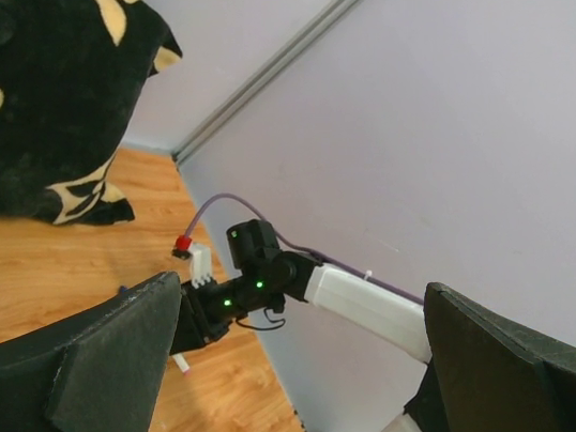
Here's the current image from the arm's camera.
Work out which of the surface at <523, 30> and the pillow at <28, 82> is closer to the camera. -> Looks like the pillow at <28, 82>.
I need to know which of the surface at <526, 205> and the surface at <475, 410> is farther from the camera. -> The surface at <526, 205> is farther.
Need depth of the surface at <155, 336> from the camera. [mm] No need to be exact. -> Close to 128 mm.
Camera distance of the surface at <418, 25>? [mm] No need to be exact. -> The surface at <418, 25> sits about 779 mm away.
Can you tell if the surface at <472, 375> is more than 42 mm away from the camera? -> Yep.
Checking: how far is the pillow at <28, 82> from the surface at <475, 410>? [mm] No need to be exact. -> That's roughly 501 mm.
